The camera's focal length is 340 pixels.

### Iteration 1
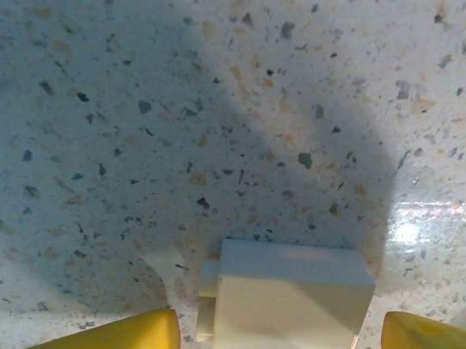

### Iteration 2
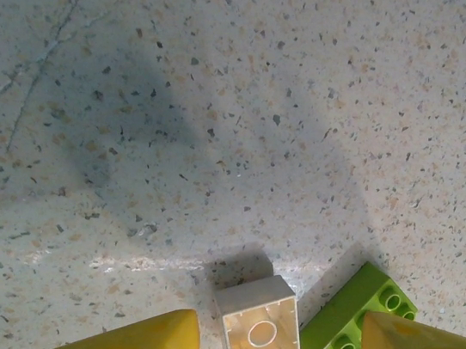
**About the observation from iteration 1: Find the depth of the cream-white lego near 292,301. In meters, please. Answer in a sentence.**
I'd estimate 0.082 meters.

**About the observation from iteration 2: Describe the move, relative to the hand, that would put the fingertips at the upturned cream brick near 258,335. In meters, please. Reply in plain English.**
To get to the upturned cream brick near 258,335: 0.009 meters to the left, 0.039 meters down and 0.033 meters forward.

